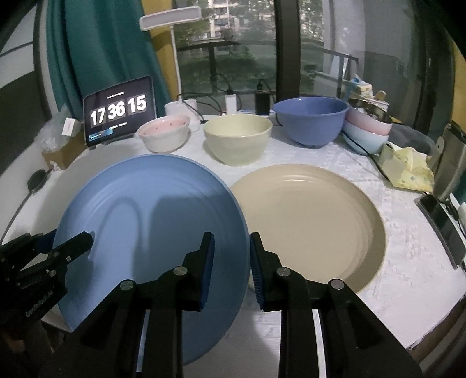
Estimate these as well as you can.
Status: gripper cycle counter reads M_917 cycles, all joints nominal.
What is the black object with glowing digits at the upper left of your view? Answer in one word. Clock
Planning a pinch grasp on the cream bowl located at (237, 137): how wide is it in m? 0.10m
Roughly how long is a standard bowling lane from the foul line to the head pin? About 18 metres (60 feet)
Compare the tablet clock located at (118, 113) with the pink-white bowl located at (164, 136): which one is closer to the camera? The pink-white bowl
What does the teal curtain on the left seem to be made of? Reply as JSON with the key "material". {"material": "fabric"}
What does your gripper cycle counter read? The gripper cycle counter reads M_917 cycles.
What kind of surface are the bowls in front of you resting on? They are resting on a light-coloured tabletop near some windows.
